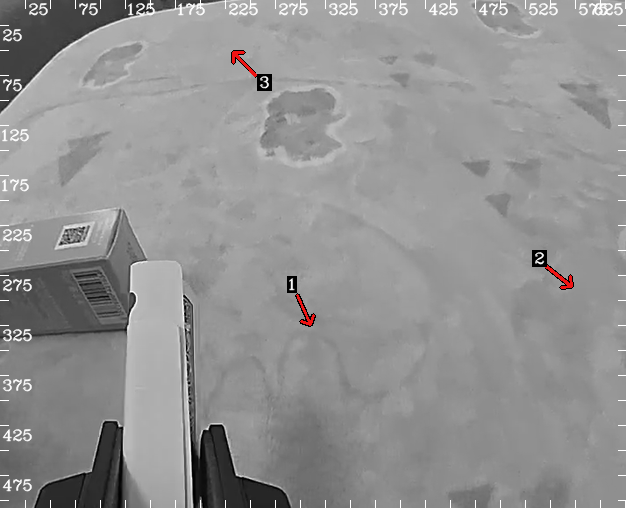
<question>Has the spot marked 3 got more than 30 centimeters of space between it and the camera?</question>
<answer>yes</answer>
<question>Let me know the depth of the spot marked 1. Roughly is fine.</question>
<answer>22 centimeters</answer>
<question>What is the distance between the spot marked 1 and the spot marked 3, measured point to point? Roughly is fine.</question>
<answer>28 centimeters</answer>
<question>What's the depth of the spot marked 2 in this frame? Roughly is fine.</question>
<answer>22 centimeters</answer>
